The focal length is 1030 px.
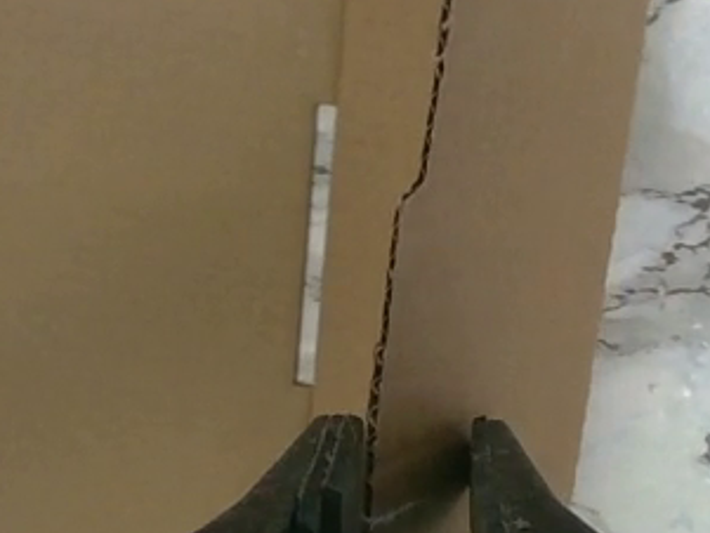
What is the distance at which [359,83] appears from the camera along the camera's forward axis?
20.5 cm

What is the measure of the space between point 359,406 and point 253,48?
0.077 metres

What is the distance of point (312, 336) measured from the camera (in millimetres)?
219

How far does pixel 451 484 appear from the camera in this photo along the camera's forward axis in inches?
5.74

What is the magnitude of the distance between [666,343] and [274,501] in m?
0.122

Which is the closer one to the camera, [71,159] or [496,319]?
[496,319]

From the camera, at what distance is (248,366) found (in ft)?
0.731

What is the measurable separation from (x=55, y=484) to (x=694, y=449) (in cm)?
14.3

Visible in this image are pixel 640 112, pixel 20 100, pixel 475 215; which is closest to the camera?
pixel 475 215

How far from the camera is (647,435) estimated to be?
21.1 cm

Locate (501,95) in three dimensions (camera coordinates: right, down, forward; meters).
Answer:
(0.021, -0.025, 0.148)

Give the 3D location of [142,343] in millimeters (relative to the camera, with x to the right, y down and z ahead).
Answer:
(-45, 17, 226)

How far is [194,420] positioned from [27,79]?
7.9 cm

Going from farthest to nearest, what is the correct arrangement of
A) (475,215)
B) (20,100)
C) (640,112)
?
1. (20,100)
2. (640,112)
3. (475,215)

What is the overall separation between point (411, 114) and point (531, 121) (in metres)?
0.053

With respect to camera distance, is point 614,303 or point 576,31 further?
point 614,303

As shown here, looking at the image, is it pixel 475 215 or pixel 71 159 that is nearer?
pixel 475 215

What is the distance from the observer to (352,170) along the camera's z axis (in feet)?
0.688

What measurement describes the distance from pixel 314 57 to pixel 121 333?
0.073 metres

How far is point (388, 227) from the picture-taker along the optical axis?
0.692 feet

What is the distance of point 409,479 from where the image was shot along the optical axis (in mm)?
138

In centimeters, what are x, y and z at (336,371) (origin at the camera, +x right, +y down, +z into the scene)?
(-0.4, 2.3, 22.0)

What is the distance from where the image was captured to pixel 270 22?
0.677 ft
